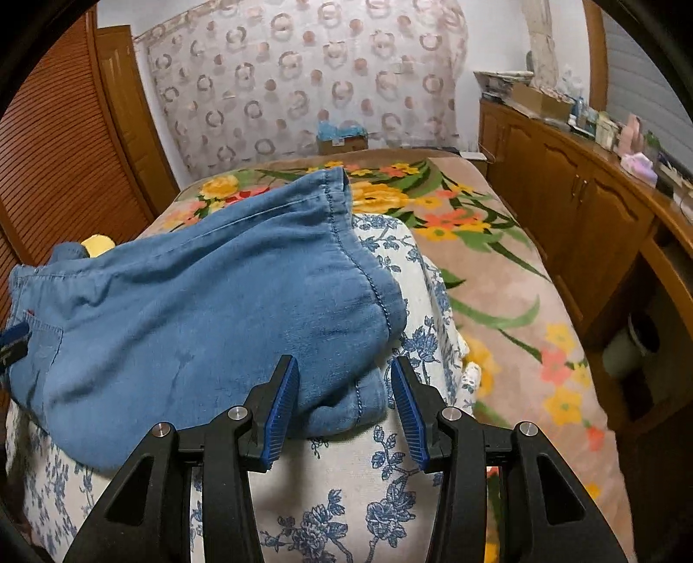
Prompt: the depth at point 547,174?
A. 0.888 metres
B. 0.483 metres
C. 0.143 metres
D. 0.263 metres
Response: A

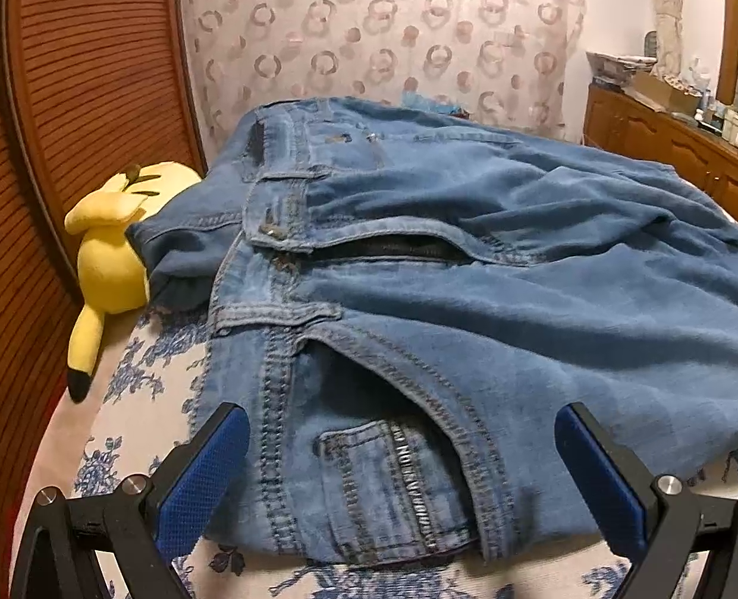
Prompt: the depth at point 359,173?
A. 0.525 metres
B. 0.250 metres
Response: B

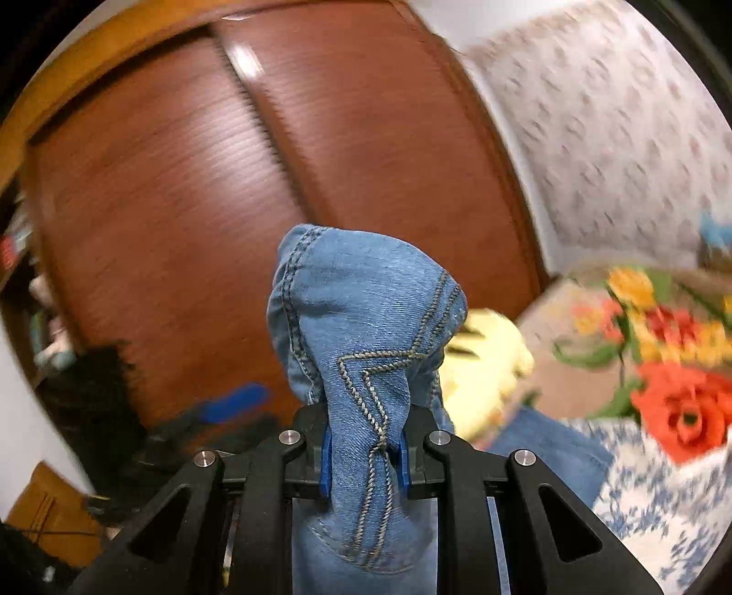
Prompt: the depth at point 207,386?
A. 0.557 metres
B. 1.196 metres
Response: A

